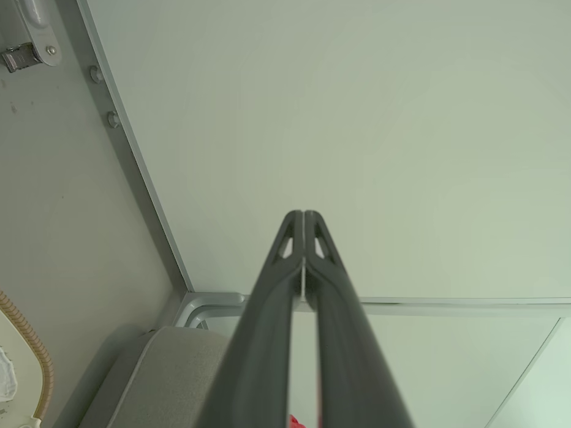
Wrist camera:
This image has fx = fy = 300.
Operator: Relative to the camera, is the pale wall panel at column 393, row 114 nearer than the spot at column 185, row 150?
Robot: Yes
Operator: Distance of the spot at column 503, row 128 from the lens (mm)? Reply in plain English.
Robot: The range from the camera to the spot at column 503, row 128 is 542 mm.
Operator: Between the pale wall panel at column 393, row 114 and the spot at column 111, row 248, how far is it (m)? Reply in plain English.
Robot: The pale wall panel at column 393, row 114 lies at a distance from the spot at column 111, row 248 of about 0.688 m.
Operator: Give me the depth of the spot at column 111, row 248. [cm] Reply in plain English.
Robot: The camera is separated from the spot at column 111, row 248 by 70.2 cm.
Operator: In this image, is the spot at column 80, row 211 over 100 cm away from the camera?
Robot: No
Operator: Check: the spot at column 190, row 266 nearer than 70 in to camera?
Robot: Yes
